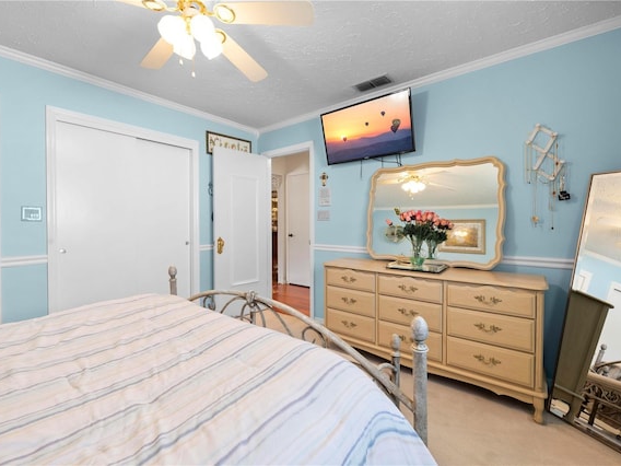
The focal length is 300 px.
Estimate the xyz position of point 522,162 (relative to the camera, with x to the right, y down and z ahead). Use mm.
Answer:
(1577, -527, 2301)

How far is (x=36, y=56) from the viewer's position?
2.21 m

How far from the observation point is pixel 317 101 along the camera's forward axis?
10.1ft

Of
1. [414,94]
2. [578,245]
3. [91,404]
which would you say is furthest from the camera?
[414,94]

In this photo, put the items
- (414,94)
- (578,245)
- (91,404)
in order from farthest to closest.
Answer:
(414,94) > (578,245) > (91,404)

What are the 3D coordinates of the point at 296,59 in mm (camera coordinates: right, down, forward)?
(-109, -1321, 2279)

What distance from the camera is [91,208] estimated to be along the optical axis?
2556mm

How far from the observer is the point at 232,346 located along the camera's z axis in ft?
3.55

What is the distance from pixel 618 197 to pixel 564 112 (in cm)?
69

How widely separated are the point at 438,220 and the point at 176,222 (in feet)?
8.56

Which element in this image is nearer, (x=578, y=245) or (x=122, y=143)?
(x=578, y=245)

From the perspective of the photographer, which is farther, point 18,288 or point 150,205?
point 150,205

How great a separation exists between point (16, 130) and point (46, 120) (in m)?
0.21

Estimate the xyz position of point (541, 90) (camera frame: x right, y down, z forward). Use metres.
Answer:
(1.65, -1.02, 2.21)

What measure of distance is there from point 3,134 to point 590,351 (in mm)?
4175

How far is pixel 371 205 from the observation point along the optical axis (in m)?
3.02

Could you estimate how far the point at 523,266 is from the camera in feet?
7.54

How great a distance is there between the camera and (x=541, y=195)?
7.31 ft

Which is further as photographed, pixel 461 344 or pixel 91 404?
pixel 461 344

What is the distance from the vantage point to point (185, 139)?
10.6 feet

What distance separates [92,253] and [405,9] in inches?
118

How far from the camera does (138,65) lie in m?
2.34

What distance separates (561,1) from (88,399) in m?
2.87
